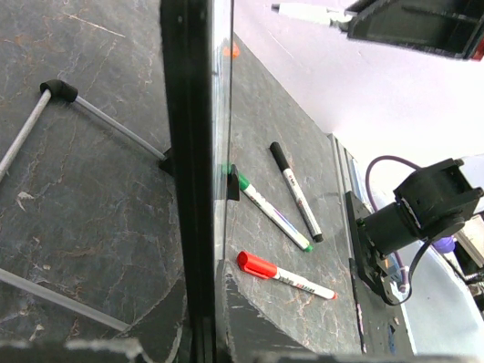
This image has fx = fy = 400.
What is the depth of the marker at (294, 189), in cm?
51.3
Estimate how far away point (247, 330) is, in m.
0.09
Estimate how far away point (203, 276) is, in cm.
7.9
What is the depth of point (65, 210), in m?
0.22
